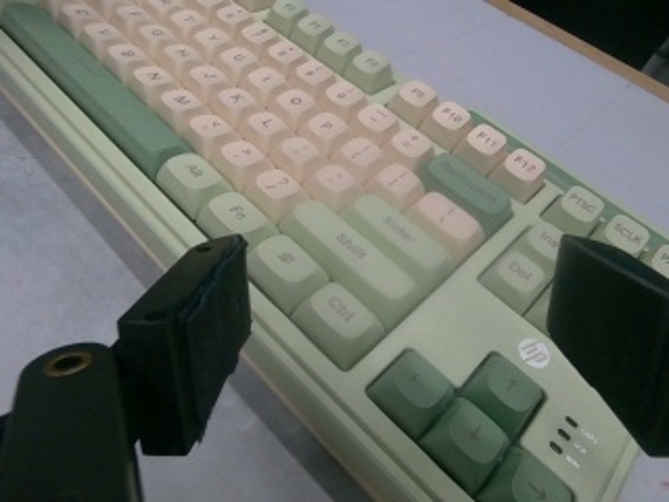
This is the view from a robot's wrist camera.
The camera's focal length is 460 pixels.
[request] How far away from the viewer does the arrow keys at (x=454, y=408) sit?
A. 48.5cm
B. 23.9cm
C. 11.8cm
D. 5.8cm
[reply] C
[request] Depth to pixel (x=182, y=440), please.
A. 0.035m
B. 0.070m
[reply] B
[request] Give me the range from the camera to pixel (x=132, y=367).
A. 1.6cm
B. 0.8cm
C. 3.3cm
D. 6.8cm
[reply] D
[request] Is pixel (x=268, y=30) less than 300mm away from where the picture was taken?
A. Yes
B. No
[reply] A
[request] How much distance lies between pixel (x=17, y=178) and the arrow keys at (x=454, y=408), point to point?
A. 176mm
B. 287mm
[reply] A
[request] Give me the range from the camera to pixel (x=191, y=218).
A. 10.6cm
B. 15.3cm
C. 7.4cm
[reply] B
